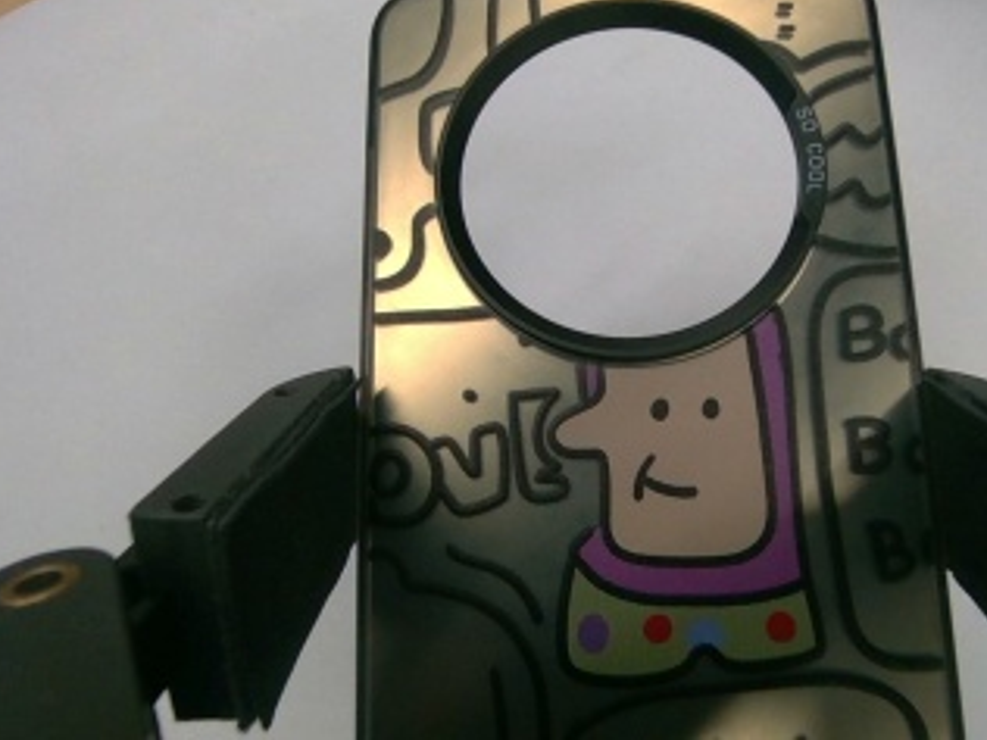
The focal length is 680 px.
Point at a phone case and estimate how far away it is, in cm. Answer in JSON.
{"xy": [651, 572], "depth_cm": 8.2}
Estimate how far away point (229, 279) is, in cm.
22.3
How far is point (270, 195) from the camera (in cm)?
23.8
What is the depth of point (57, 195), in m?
0.245
